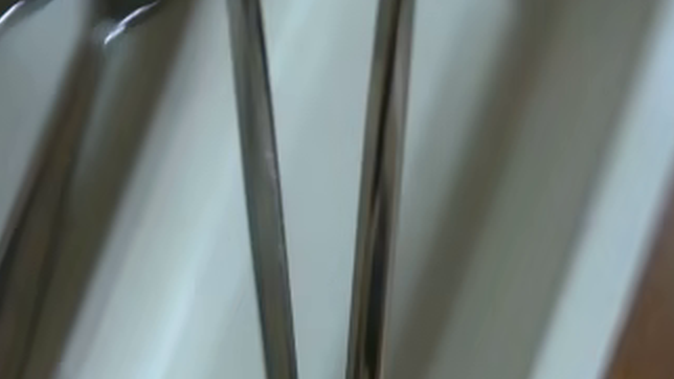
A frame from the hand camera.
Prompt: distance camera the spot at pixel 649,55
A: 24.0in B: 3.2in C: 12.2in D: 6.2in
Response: D

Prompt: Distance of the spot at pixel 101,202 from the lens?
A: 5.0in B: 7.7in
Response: B

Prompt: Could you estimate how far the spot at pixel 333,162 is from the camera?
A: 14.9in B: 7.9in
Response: B

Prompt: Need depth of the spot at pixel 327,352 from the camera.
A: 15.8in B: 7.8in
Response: B

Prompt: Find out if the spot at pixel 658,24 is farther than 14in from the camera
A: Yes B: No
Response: B

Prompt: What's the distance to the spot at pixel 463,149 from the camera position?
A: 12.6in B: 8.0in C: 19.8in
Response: B

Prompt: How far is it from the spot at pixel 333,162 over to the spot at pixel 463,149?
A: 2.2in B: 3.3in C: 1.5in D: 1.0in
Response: C

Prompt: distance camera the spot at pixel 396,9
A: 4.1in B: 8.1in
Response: B

